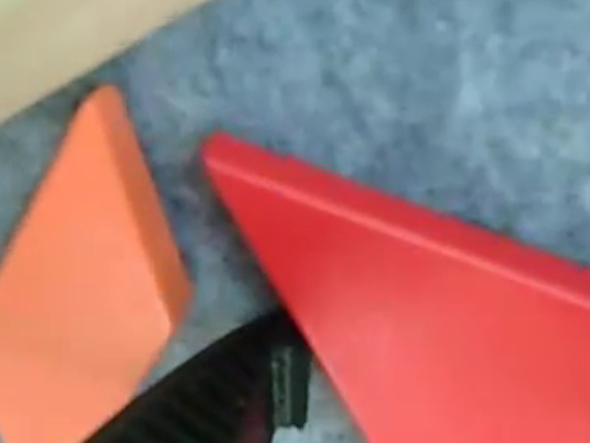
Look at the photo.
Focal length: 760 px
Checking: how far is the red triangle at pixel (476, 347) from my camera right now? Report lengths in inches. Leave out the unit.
4.0
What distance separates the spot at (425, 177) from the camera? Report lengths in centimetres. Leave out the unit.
10.0
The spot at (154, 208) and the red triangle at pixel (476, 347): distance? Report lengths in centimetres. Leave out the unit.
4.7
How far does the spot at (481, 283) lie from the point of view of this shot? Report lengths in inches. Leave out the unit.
3.8
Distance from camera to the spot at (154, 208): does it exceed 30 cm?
nope
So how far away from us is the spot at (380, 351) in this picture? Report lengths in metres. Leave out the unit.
0.104
